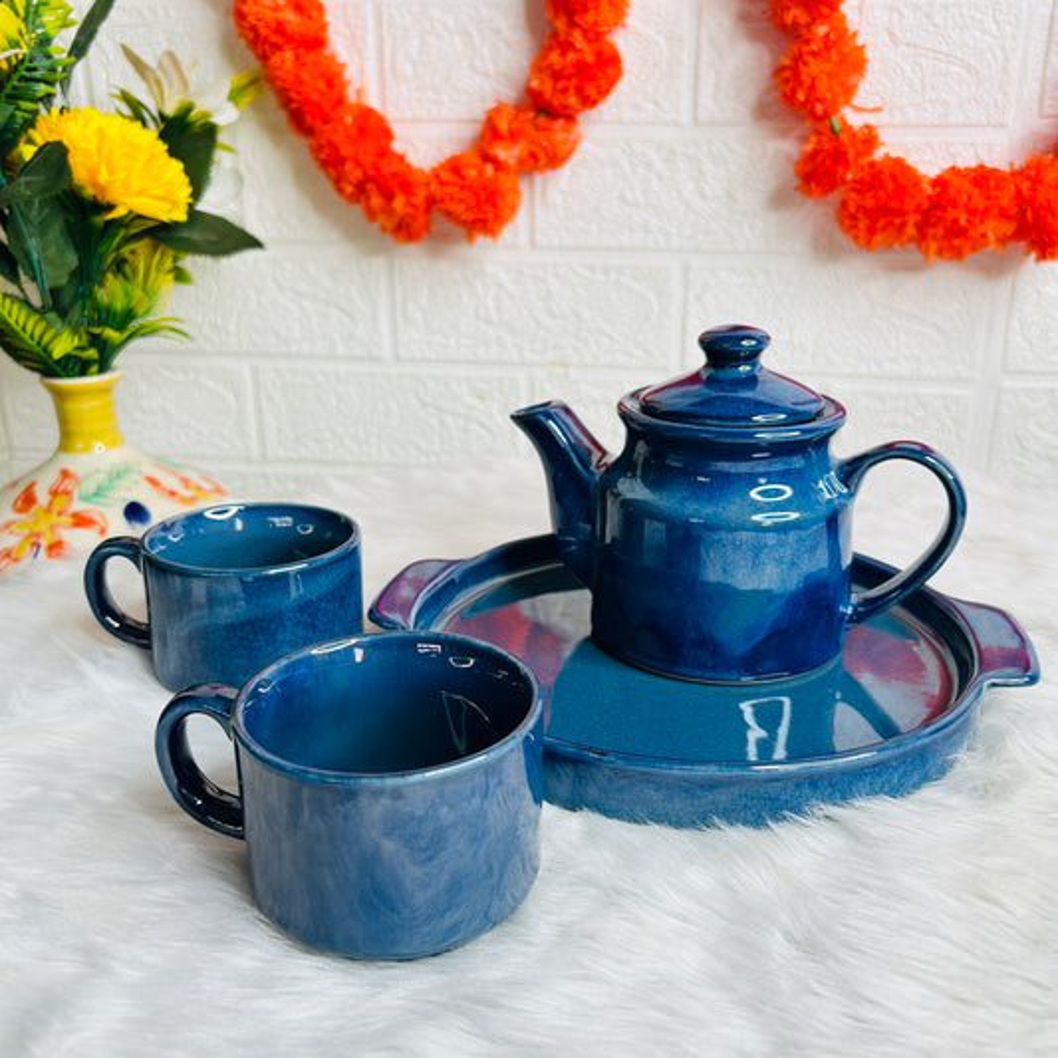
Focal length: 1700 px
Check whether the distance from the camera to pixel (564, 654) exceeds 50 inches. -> No.
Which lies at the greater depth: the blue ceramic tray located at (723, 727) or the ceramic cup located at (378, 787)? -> The blue ceramic tray.
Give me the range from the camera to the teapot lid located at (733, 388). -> 24.7 inches.
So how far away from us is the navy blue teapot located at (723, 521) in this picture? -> 24.6 inches.
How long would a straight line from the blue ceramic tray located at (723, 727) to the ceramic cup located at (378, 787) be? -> 6.3 inches.
